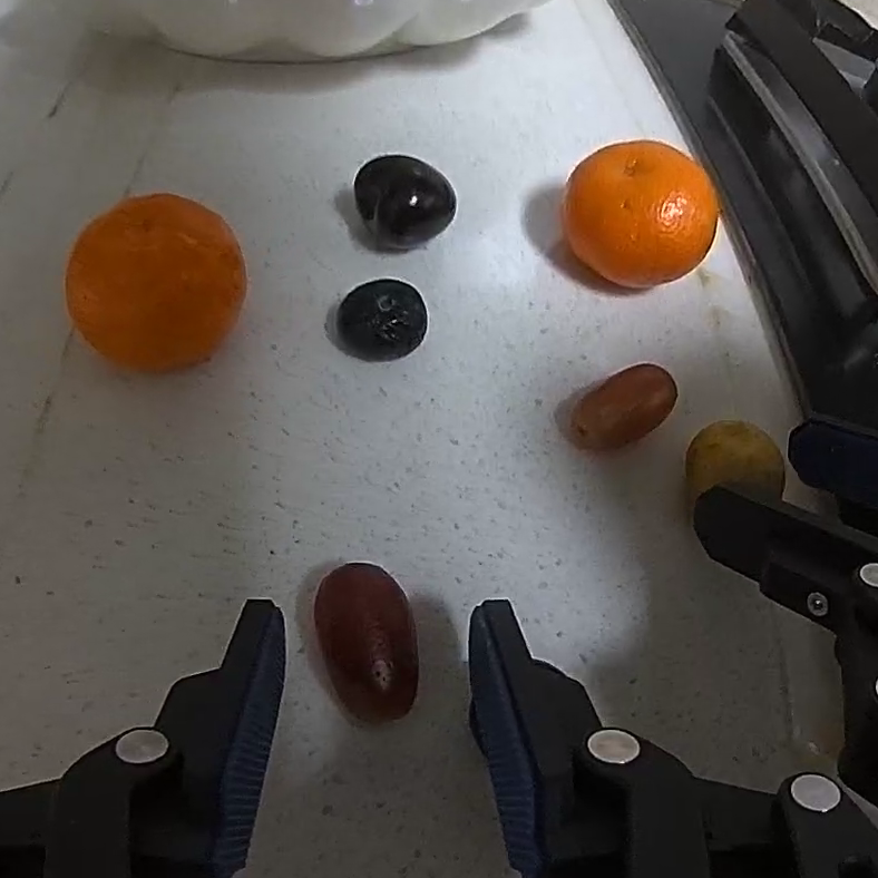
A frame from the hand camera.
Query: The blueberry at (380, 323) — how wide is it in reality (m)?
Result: approximately 0.023 m
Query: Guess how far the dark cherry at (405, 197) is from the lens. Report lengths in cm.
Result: approximately 17.9 cm
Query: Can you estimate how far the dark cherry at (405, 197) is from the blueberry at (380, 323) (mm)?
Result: approximately 40 mm
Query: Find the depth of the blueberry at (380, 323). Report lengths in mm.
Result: approximately 167 mm
